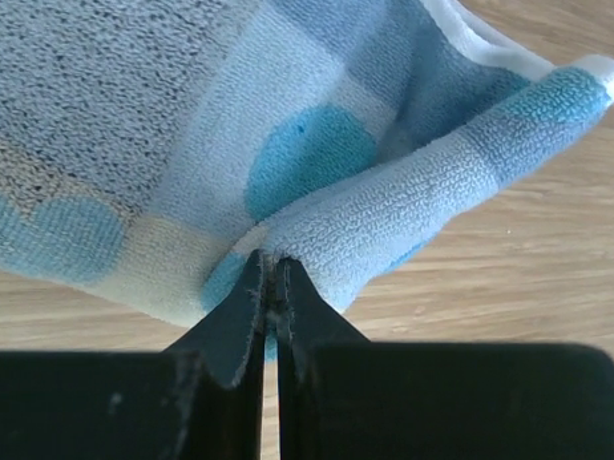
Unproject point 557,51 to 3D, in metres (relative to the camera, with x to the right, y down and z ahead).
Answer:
(0.103, -0.074, 0.214)

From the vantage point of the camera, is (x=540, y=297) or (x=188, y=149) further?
(x=540, y=297)

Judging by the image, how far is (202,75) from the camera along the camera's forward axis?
142 millimetres

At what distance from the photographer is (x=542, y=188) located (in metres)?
0.25

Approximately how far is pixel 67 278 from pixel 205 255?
1.60 inches

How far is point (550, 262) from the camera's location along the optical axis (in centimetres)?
28.2

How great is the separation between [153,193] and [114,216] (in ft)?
0.04

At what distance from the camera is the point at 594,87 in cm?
15.5

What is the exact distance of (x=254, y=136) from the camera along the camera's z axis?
0.511 feet

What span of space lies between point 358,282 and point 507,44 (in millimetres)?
97

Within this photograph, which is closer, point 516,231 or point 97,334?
point 97,334

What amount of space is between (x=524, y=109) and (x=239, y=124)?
8.5cm

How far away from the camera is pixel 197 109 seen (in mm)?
145

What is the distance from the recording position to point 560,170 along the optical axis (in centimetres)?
25.0

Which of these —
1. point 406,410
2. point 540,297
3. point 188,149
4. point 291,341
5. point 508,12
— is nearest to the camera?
point 406,410

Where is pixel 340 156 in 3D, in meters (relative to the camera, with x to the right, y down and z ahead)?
(0.011, -0.025, 0.173)

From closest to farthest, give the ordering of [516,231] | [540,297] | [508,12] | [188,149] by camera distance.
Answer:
[188,149] → [508,12] → [516,231] → [540,297]

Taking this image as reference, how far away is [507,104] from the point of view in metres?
0.16

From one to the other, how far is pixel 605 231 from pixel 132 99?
269mm

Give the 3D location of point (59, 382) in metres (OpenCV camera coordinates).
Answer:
(-0.015, 0.010, 0.032)

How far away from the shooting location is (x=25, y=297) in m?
0.15

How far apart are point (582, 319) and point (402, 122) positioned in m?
0.22

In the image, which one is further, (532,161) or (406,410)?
(532,161)
